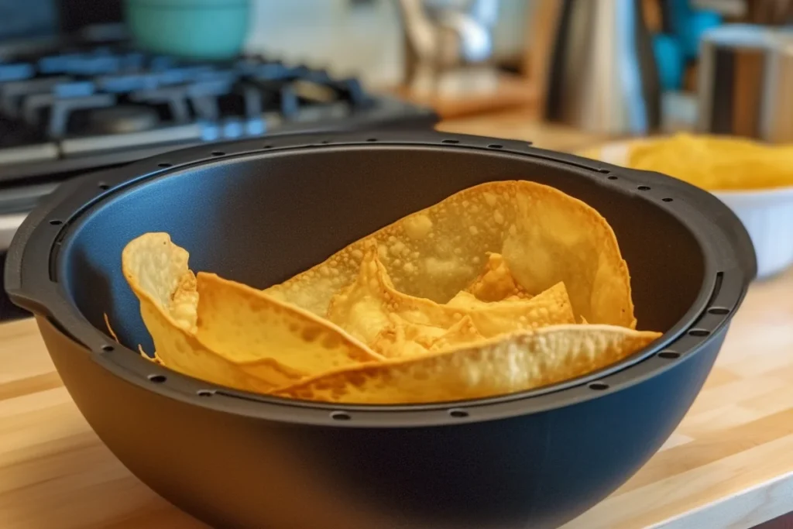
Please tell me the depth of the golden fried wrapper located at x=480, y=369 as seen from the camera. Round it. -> 47cm
